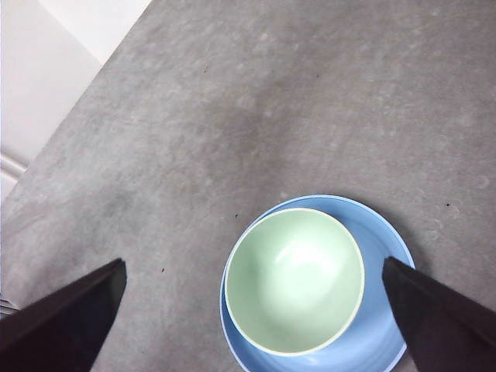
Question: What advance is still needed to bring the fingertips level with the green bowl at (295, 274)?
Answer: Approximately 214 mm.

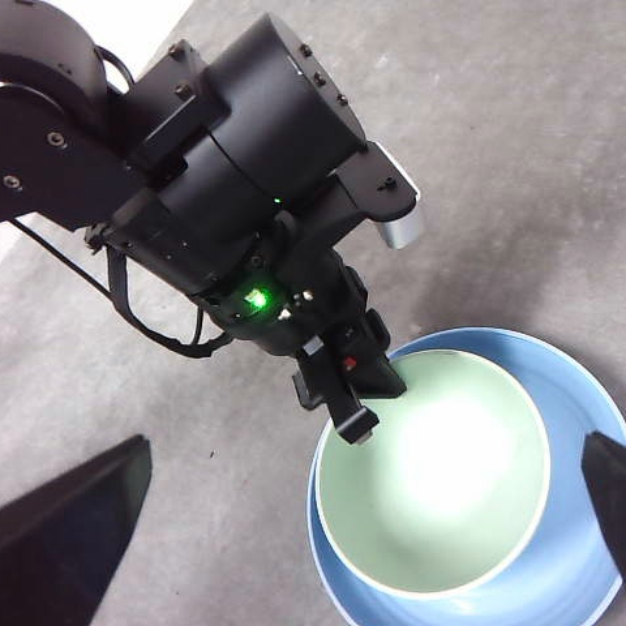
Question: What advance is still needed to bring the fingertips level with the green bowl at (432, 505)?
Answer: Approximately 178 mm.

